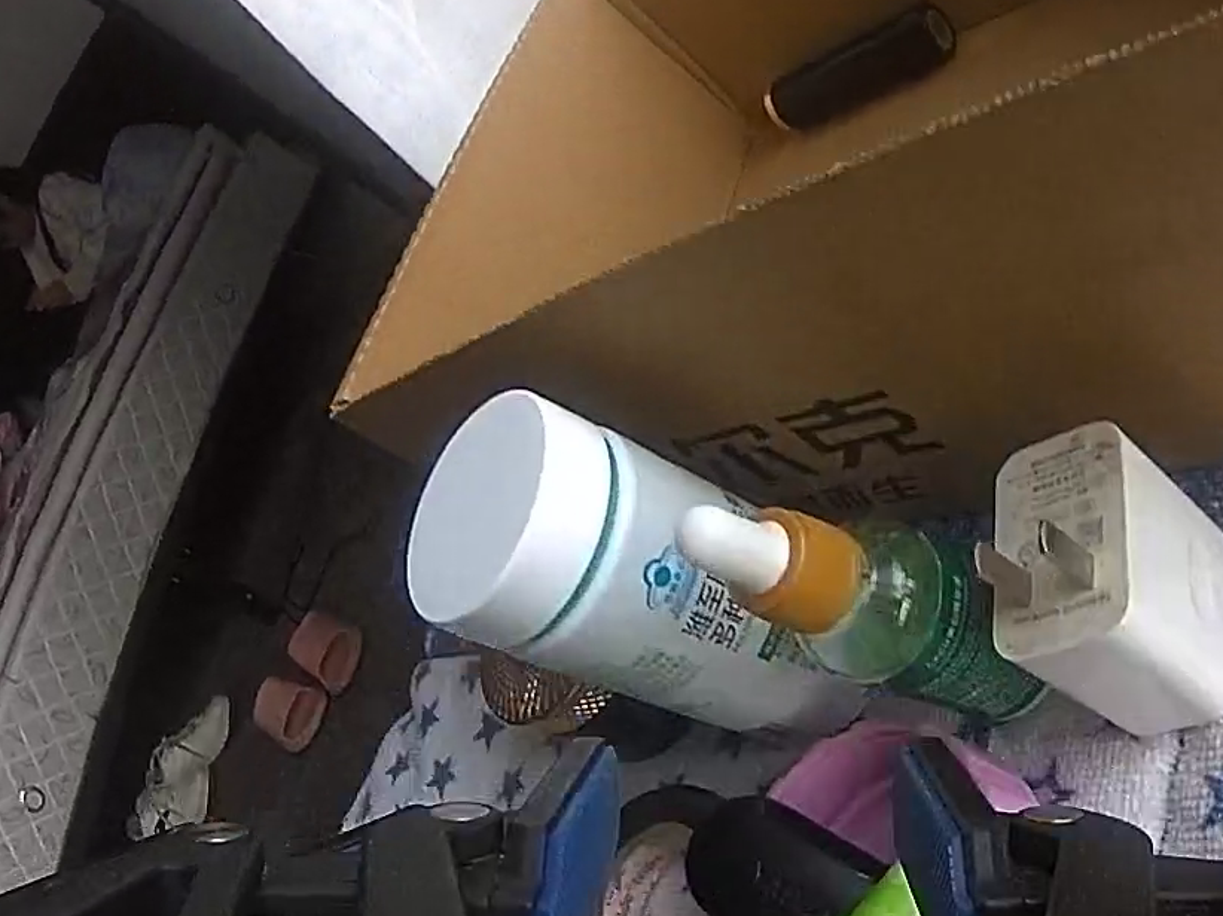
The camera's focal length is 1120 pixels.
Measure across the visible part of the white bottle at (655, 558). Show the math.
Real span ~ 4.6 cm
Edge pixels: (602, 689), (691, 471)
Apparent span = sqrt((691 - 602)**2 + (689 - 471)**2) = 235 px
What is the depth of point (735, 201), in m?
0.420
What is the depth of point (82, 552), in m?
1.664
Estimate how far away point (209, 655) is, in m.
1.972
